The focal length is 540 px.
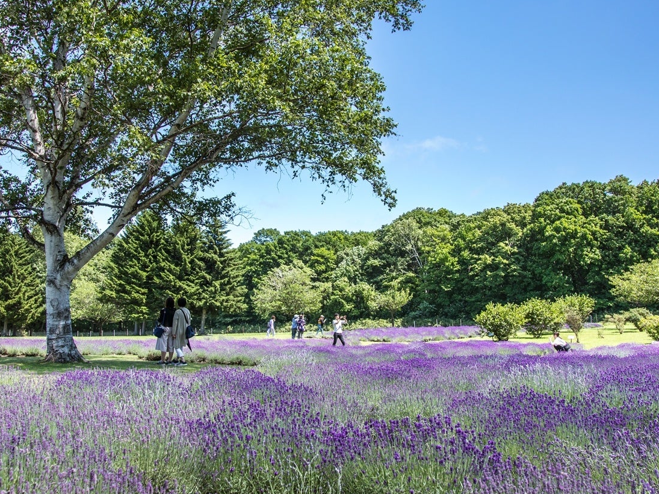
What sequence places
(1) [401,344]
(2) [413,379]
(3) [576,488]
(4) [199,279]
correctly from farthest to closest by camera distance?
(4) [199,279]
(1) [401,344]
(2) [413,379]
(3) [576,488]

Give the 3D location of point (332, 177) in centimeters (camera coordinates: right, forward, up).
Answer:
(5, 1346, 177)

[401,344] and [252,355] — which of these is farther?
[401,344]

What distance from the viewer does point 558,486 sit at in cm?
305

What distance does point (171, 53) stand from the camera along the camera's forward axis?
13.1m

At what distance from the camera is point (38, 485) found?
2.89 meters

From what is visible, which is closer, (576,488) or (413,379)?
(576,488)

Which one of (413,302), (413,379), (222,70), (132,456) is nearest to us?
(132,456)

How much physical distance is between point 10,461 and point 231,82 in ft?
28.7

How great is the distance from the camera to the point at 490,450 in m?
3.67

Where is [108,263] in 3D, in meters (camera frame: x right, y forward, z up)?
(-24.02, 56.82, -1.72)

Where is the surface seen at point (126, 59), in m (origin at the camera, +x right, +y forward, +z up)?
(-3.80, 9.63, 3.51)

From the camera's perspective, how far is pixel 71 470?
130 inches

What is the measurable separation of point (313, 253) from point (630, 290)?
4245 centimetres

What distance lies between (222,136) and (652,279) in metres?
29.8

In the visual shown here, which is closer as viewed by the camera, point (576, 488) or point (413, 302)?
point (576, 488)

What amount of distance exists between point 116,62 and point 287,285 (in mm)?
39166

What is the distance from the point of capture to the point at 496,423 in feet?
15.0

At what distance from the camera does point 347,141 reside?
12389 millimetres

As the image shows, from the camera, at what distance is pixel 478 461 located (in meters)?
3.67

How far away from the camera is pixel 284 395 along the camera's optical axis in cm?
602

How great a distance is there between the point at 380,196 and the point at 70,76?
300 inches

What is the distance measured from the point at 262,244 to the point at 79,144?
63.5 metres
